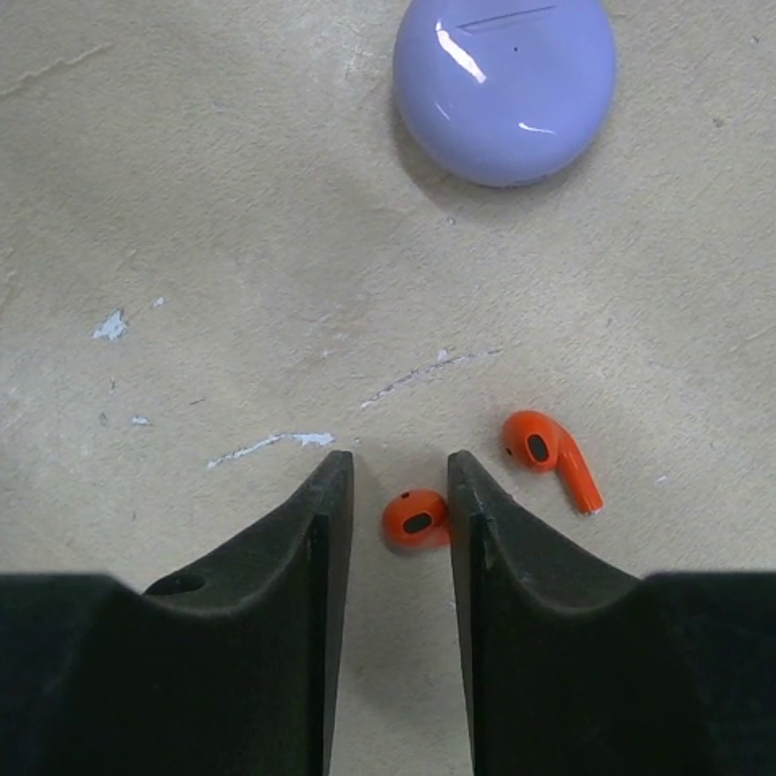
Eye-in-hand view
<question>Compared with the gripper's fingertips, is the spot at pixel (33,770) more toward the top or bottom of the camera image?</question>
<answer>The spot at pixel (33,770) is closer to the bottom edge than the gripper's fingertips.</answer>
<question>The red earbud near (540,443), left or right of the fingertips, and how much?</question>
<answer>The arm's lateral step to align the jaws with the red earbud near (540,443) is 32 millimetres right.</answer>
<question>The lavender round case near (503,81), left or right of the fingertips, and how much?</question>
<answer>The arm's lateral step to align the jaws with the lavender round case is 22 millimetres right.</answer>
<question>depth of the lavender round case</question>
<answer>The lavender round case has a depth from the camera of 132 millimetres.</answer>
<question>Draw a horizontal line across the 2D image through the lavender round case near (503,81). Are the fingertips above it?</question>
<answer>No.</answer>
